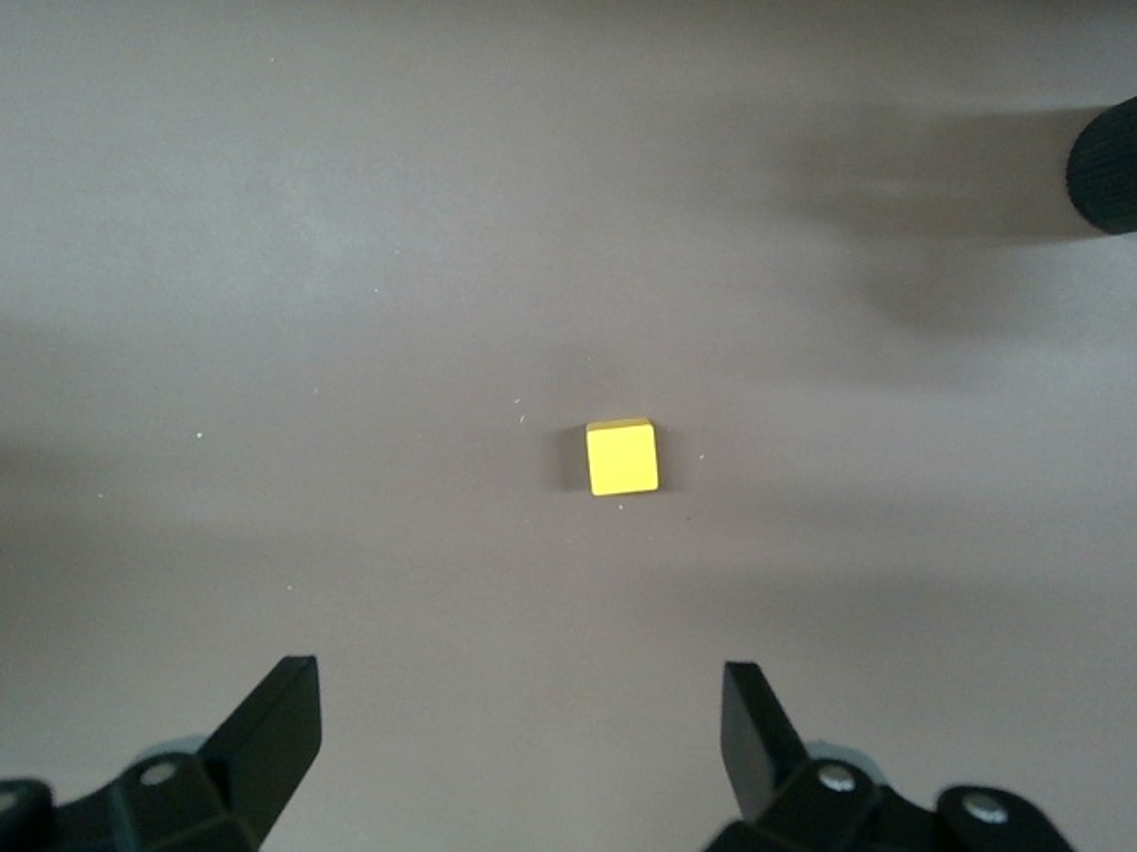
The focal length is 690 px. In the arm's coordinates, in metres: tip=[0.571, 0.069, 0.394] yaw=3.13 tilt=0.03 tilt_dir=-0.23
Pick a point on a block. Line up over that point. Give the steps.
Block: at (624, 458)
Spot straight below the gripper: (571, 449)
Error right in the image ≈ 0.041 m
Error up in the image ≈ -0.001 m
Image right, in the arm's axes = (cos(yaw), sin(yaw)) = (cos(3.13), sin(3.13)) = (-1.000, 0.012)
Image up, in the arm's axes = (-sin(yaw), cos(yaw)) = (-0.012, -1.000)
Move = error right * image right + error up * image up = 0.041 * (-1.000, 0.012) + (-0.001) * (-0.012, -1.000) = (-0.041, 0.001) m
New position = tip + move = (0.571, 0.069) + (-0.041, 0.001) = (0.530, 0.070) m
Distance to move = sqrt((-0.041)^2 + 0.001^2) = 0.041 m
Lined up already (within 0.02 m)? 0.041 >= 0.02, so no
